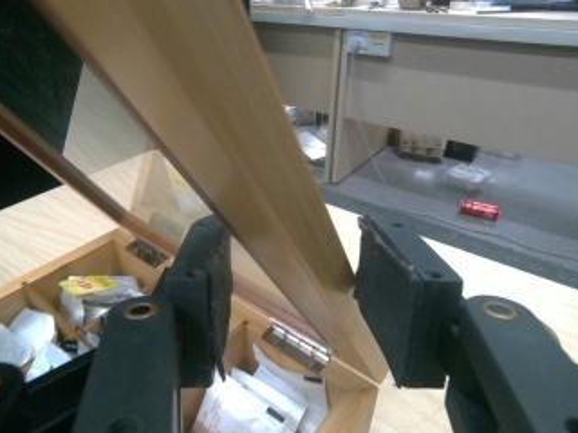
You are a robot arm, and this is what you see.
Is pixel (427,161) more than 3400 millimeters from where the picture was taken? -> No.
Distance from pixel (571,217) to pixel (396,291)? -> 194.7 centimeters.
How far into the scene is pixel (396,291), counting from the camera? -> 8.0 centimeters.
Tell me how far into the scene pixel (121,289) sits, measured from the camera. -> 26.2 centimeters.
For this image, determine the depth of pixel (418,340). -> 7.6 centimeters.
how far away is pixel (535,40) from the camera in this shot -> 120.9 centimeters.
